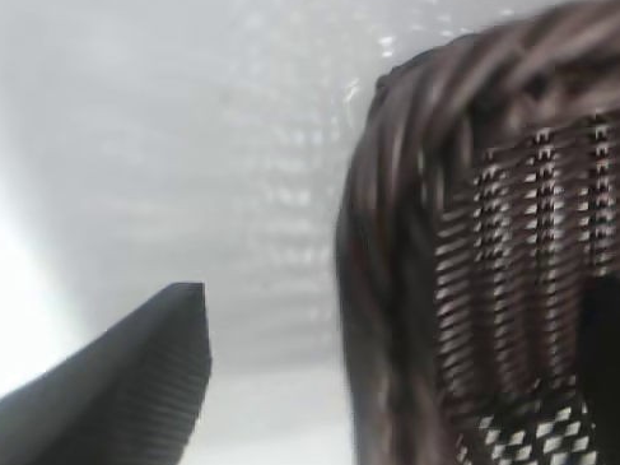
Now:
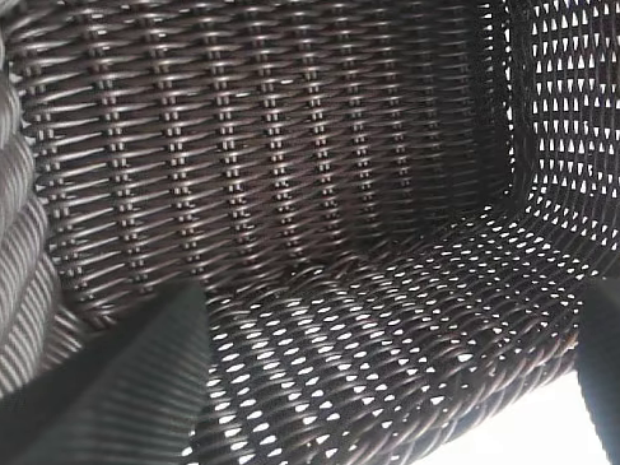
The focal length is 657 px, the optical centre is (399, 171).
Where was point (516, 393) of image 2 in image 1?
out of view
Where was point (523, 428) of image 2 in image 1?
out of view
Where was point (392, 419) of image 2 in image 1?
out of view
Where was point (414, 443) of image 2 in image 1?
out of view
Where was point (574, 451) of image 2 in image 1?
out of view
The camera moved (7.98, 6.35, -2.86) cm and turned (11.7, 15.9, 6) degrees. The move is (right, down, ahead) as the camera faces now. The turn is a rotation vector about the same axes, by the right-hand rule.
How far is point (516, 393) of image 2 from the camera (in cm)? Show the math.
Match in image 1: out of view, so can't triangulate
Depth ≈ 24.9 cm
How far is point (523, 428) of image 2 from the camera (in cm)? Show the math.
Match in image 1: out of view, so can't triangulate
Depth ≈ 40.8 cm
